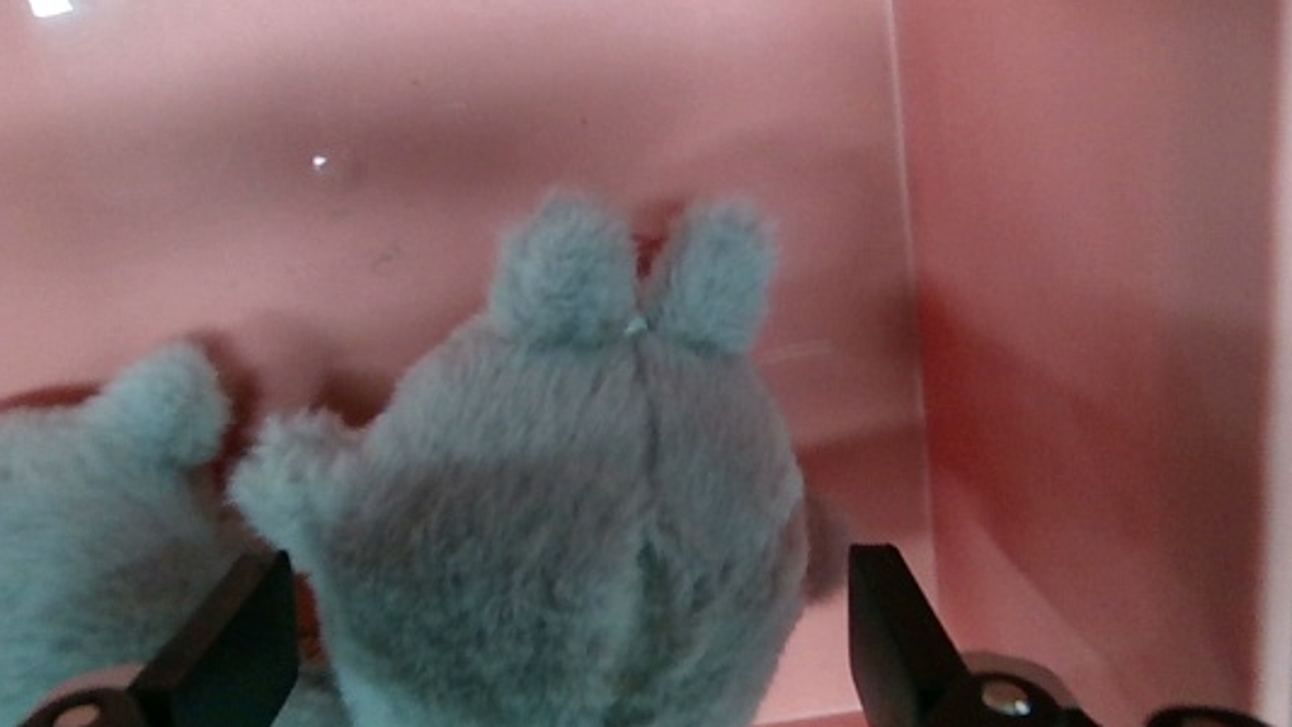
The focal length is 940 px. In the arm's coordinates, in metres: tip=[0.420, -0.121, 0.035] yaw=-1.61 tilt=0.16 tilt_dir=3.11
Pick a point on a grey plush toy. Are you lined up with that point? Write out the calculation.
Grey plush toy: at (556, 510)
Where the gripper would land: (571, 565)
Offset right in the picture ~ 0.000 m
Offset up in the picture ~ 0.024 m
Picture right, in the arm's axes = (cos(yaw), sin(yaw)) = (cos(-1.61), sin(-1.61)) = (-0.039, -0.999)
Picture up, in the arm's axes = (-sin(yaw), cos(yaw)) = (0.999, -0.039)
Move = offset right * picture right + offset up * picture up = 0.000 * (-0.039, -0.999) + 0.024 * (0.999, -0.039) = (0.024, -0.001) m
New position = tip + move = (0.420, -0.121) + (0.024, -0.001) = (0.444, -0.122) m
Length of the move = sqrt(0.024**2 + (-0.001)**2) = 0.024 m
Lined up (within 0.02 m)? 0.024 >= 0.02, so no
